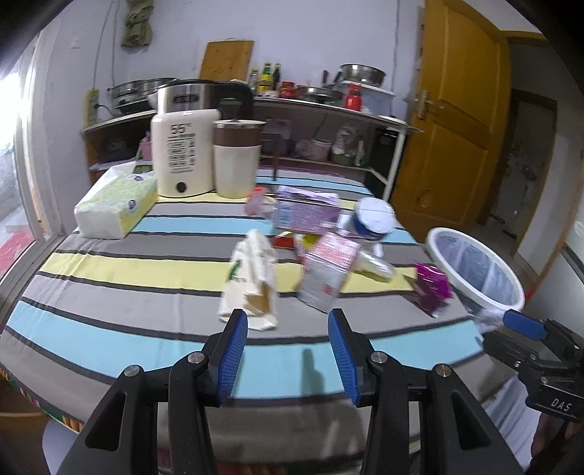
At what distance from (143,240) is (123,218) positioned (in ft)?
0.14

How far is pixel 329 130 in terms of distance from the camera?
4.179ft

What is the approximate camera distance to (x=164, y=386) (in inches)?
2.49

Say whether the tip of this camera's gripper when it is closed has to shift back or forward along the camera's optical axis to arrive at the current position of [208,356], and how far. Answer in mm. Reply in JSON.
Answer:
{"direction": "back", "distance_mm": 52}

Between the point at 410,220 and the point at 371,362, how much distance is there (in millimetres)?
1463

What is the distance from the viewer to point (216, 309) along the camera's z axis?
18.9 centimetres

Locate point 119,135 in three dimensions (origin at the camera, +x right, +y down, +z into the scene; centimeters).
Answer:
(-94.8, -67.0, 85.2)

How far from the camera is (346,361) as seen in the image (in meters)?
0.08

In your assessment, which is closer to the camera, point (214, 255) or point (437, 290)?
point (437, 290)

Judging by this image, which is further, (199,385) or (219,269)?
(219,269)

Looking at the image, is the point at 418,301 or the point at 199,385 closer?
the point at 199,385

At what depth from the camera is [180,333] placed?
162 millimetres

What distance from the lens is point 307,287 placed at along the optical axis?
0.20m

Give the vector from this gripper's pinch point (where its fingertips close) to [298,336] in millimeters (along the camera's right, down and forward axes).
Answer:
(9, 32, 46)

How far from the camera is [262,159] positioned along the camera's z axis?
127.2 cm

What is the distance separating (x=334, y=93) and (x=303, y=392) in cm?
113.7

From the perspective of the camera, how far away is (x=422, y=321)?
199mm

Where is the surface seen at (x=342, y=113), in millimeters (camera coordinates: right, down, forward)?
(261, -689, 914)

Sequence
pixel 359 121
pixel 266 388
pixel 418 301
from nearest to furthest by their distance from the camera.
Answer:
pixel 266 388 < pixel 418 301 < pixel 359 121

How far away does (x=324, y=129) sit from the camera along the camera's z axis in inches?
50.03

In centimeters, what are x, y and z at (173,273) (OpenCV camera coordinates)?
(-12.3, 2.0, 21.7)

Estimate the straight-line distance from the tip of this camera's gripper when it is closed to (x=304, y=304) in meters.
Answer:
0.08

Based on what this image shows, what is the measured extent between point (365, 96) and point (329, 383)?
52.42 inches

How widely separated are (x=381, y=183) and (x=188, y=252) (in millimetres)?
1239

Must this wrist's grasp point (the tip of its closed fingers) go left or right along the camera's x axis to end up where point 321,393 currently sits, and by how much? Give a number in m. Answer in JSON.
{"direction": "right", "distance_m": 0.023}

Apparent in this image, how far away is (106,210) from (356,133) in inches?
55.61

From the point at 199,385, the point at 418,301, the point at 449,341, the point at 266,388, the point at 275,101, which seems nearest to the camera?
the point at 199,385
